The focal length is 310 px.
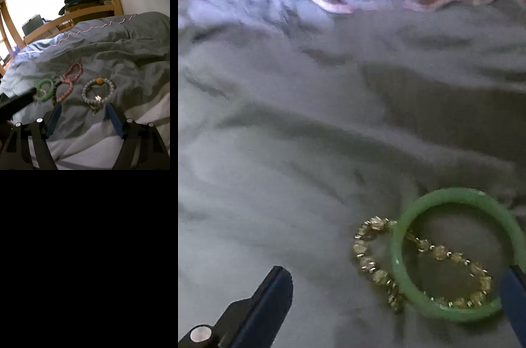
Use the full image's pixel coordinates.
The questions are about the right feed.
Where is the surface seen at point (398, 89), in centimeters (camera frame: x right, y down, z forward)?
(3.2, -6.0, 21.1)

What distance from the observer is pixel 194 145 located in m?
0.234

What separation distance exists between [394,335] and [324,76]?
0.201 meters

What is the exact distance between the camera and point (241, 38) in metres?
0.306

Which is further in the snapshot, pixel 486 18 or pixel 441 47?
pixel 486 18

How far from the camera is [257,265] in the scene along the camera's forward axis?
16.3cm

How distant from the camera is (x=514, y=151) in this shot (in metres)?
0.179

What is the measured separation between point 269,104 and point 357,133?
71 millimetres

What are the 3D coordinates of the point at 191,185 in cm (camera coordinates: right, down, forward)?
(-12.0, 0.6, 20.8)

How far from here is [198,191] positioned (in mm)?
203

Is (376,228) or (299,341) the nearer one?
(299,341)

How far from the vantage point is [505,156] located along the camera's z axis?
18.0 centimetres

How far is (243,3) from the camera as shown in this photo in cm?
33.8

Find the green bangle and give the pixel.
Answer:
(462,254)

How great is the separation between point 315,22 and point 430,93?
224mm

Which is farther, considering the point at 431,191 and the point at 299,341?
the point at 431,191

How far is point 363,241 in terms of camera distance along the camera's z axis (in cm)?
16.4
